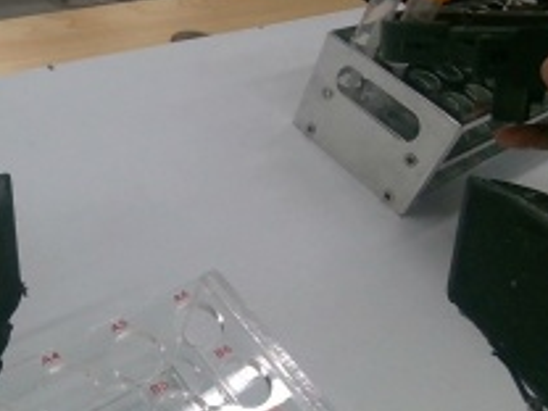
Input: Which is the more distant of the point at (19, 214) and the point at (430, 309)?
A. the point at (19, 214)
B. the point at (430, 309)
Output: B. the point at (430, 309)
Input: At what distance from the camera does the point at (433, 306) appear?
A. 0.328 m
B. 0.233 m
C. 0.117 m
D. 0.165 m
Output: A. 0.328 m
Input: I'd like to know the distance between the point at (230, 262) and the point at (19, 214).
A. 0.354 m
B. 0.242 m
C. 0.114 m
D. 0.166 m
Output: C. 0.114 m
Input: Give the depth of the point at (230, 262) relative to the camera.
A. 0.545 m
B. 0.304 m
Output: B. 0.304 m
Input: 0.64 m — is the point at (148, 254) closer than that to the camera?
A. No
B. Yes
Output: B. Yes
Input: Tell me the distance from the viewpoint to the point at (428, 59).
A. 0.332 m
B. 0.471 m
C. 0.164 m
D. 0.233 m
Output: A. 0.332 m
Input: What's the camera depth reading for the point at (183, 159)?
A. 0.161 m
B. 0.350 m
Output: B. 0.350 m
